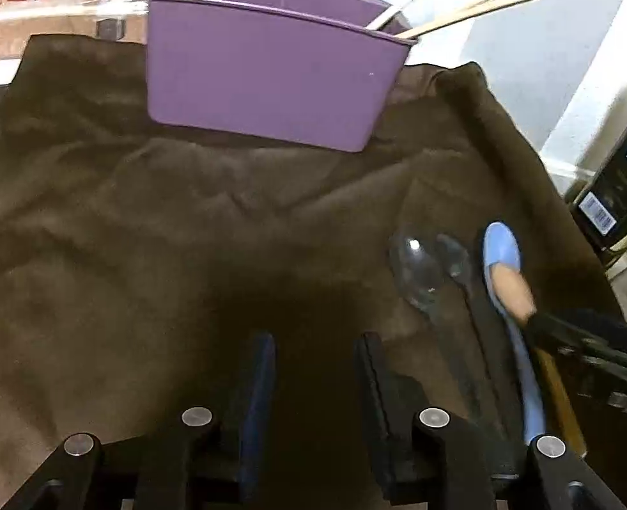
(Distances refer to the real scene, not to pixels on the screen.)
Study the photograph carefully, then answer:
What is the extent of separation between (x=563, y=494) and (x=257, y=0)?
1.114ft

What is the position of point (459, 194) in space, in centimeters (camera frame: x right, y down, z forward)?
(12.0, -4.9, 30.4)

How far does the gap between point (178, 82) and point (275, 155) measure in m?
0.090

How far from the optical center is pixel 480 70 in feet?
1.071

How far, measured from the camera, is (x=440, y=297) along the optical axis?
232 mm

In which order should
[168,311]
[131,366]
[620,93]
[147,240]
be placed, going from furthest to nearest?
[620,93]
[147,240]
[168,311]
[131,366]

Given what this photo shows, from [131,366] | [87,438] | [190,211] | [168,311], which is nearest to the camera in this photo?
[87,438]

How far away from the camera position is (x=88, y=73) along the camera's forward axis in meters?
0.285

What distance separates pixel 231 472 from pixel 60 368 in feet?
0.423

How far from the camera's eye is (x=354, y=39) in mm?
227

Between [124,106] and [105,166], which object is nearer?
[105,166]

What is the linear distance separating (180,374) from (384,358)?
10.4cm

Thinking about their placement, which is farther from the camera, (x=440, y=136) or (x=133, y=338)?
(x=440, y=136)

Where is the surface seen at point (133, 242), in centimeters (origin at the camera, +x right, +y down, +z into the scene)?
(-9.9, -0.6, 20.2)

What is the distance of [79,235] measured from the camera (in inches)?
7.62

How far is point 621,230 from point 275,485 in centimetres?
31.4

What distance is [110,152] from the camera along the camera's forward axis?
236 millimetres

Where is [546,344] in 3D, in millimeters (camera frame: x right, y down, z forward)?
(125, 49, 181)

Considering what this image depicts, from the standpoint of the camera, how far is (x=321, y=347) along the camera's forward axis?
0.633ft

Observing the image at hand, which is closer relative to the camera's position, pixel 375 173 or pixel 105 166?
pixel 105 166

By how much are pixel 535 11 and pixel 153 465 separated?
42.8 cm

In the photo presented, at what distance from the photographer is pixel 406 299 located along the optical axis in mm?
224

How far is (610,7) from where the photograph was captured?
0.196 m
